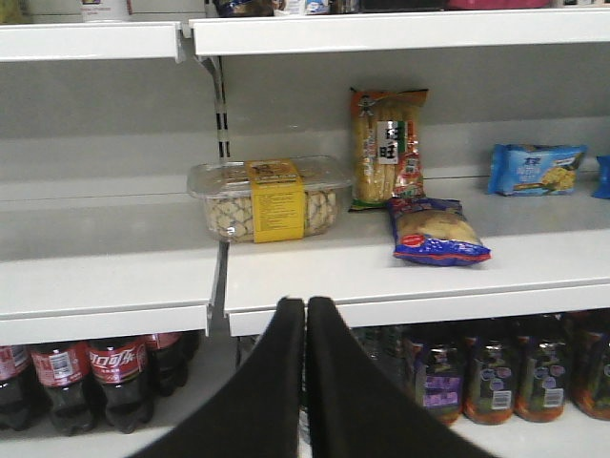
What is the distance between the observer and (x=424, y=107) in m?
0.828

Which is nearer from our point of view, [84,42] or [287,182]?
[84,42]

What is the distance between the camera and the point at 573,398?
29.93 inches

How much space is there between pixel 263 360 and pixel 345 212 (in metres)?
0.699

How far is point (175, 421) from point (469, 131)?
2.301 ft

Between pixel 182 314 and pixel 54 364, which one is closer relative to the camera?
pixel 182 314

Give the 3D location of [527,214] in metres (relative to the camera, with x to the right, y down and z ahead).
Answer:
(0.354, -0.001, 0.744)

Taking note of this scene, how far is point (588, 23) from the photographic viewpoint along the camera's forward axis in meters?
0.440

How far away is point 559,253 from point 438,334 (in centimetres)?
20.8

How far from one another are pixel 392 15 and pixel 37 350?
637 mm

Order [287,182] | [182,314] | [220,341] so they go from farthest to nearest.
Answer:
[220,341]
[287,182]
[182,314]

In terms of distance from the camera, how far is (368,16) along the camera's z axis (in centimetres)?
41.7

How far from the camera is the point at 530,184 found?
0.802 meters

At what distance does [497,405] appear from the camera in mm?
716

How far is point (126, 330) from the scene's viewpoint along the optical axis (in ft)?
1.773

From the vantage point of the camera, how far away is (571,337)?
2.396 feet

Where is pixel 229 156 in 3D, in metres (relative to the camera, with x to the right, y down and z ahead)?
(-0.128, -0.103, 0.826)

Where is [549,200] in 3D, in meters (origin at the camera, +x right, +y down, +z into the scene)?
(0.414, -0.024, 0.795)

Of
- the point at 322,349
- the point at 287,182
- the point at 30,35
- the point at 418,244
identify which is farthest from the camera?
the point at 287,182

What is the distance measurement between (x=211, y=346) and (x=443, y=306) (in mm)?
535

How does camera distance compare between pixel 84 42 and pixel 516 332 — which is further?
pixel 516 332

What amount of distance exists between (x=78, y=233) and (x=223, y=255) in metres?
0.242

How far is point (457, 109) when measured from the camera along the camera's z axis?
83.3 centimetres
